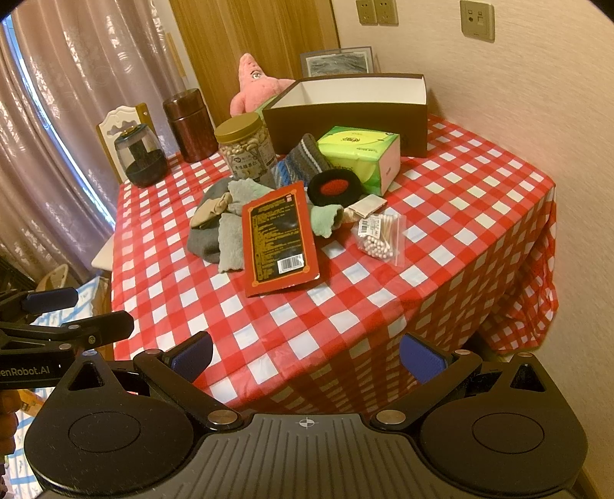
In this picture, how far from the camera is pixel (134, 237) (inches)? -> 21.5 inches
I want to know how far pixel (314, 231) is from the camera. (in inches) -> 15.3 inches
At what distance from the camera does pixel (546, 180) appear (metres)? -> 0.412 metres
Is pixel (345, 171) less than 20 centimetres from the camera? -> nope
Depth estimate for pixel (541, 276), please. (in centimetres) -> 53.8 centimetres
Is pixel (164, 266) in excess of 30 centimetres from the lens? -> yep
